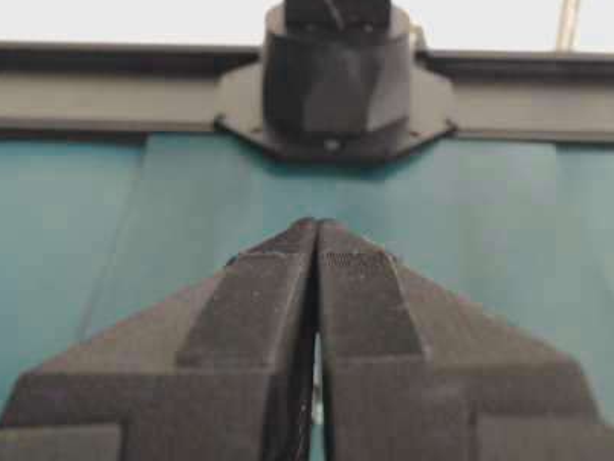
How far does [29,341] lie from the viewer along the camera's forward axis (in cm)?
55.0

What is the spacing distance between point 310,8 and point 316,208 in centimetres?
13.7

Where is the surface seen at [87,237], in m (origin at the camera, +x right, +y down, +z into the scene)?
(-0.142, 0.004, 0.635)

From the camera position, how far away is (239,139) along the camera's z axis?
2.426ft

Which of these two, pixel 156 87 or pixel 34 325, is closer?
pixel 34 325

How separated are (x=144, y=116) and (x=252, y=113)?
9.0cm

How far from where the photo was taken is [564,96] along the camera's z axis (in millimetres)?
807

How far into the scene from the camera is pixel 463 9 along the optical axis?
1156 millimetres

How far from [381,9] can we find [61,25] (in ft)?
2.06

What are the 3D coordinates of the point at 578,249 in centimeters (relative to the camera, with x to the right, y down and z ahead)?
(17.5, 1.2, 62.1)

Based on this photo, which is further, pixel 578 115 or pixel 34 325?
pixel 578 115

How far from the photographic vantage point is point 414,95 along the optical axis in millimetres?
782

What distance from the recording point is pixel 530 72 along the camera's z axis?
84.8cm

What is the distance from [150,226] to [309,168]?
13.0 centimetres

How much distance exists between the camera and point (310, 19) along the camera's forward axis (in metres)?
0.67

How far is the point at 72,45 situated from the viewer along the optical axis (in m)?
0.86

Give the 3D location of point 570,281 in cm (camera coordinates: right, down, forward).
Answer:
(16.2, 3.1, 59.2)

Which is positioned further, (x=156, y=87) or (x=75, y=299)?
(x=156, y=87)

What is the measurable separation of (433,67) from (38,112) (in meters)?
0.34

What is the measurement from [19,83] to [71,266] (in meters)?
0.29

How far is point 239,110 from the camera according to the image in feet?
2.49
